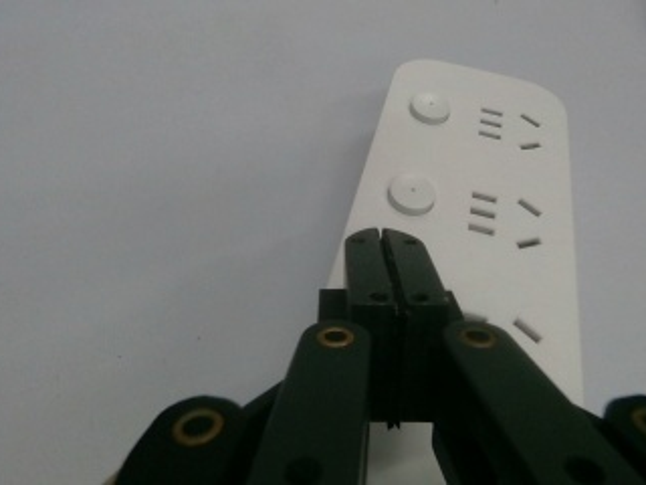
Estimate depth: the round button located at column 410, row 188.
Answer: It's about 13.3 centimeters away.
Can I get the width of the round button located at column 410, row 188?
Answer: Roughly 1.4 centimeters.
